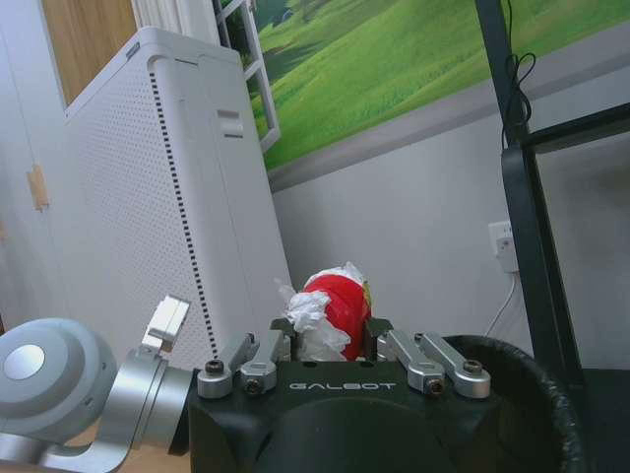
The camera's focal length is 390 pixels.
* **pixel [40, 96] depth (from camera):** 1352 mm.
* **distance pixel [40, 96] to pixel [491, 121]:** 1473 mm.
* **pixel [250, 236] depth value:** 986 mm.
